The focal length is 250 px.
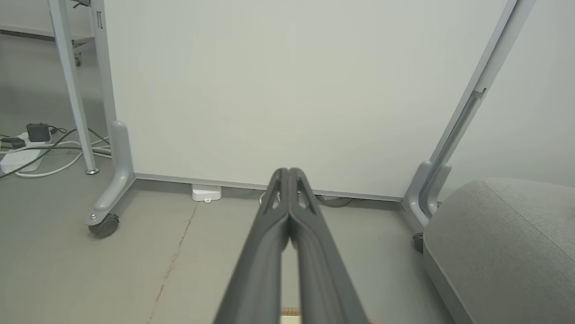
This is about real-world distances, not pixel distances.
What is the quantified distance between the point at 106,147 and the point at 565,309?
4.543ft

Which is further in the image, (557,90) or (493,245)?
(557,90)

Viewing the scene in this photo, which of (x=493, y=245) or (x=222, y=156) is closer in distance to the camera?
(x=493, y=245)

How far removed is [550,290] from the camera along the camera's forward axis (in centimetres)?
35.8

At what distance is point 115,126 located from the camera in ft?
2.29

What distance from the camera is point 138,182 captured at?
869 millimetres

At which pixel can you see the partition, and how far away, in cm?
[285, 84], 67.5 cm

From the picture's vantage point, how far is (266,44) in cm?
62.0

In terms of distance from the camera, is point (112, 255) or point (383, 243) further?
point (383, 243)

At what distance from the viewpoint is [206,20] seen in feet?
1.92

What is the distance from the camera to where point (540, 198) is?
1.558 ft

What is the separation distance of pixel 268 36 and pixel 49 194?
814 millimetres

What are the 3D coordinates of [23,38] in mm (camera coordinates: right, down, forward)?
(-2473, -1155, 2225)

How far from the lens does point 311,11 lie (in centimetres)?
58.7

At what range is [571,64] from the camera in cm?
67.2

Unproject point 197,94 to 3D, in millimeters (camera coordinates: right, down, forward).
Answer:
(-242, -183, 674)

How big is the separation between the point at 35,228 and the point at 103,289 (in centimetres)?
29.6

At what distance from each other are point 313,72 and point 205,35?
0.28 m
